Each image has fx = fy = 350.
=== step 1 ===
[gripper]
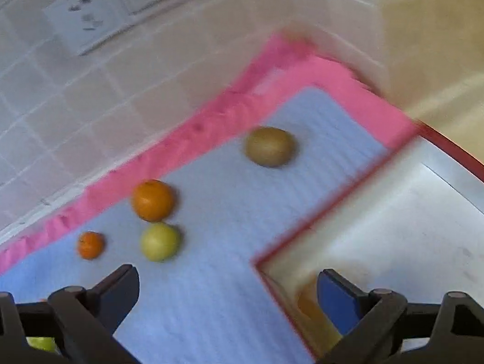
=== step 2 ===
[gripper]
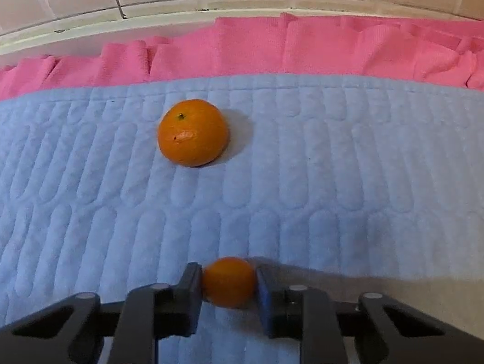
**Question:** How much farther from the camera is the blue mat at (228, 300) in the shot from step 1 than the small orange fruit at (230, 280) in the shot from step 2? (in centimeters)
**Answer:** 22 centimetres

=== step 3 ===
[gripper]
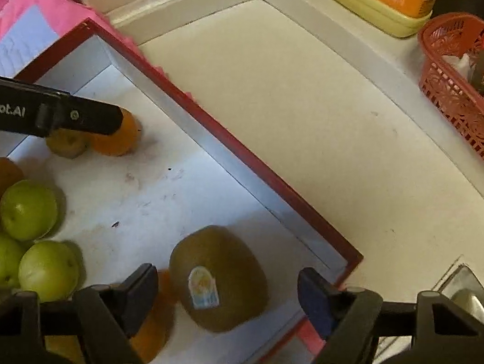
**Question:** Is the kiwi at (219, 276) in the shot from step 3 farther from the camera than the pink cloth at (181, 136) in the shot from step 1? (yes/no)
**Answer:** no

